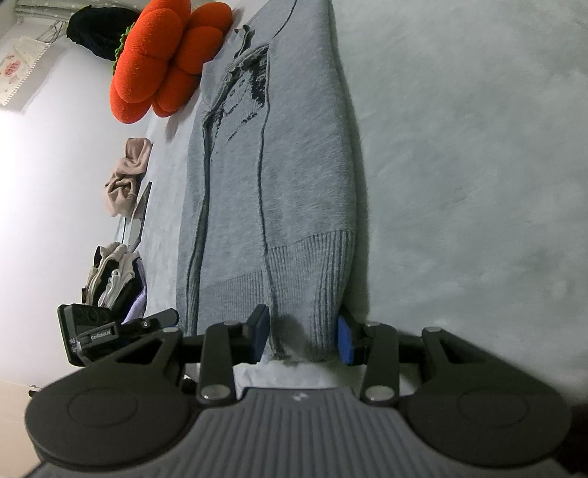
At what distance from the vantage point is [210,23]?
1.627 feet

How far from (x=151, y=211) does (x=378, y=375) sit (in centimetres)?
66.3

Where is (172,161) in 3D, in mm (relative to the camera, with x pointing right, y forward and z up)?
(-261, 546, 166)

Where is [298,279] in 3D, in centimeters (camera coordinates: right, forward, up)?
(0.3, 16.3, -2.4)

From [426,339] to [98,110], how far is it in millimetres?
2458

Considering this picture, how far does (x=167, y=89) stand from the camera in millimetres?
553

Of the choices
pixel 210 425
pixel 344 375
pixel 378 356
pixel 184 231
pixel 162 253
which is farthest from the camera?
pixel 162 253

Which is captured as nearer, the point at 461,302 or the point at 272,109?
the point at 461,302

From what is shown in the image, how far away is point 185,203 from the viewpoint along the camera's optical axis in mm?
356

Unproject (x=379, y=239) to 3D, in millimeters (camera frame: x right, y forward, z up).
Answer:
(43, 138, 0)

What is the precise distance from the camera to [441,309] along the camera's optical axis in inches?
4.15

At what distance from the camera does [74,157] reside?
1.474 metres

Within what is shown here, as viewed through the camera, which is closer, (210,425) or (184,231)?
(210,425)

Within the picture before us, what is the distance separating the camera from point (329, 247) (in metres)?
0.149

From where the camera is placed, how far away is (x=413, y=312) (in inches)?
4.54

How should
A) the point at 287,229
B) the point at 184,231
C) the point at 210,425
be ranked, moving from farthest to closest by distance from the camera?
the point at 184,231 → the point at 287,229 → the point at 210,425

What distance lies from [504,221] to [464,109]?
0.060 metres

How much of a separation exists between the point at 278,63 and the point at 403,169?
19.3 centimetres

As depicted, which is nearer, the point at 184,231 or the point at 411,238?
the point at 411,238

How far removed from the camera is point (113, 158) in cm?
168.7

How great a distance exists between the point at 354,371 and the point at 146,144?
41.48 inches

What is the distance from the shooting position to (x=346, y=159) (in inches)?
6.10

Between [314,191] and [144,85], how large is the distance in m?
0.556
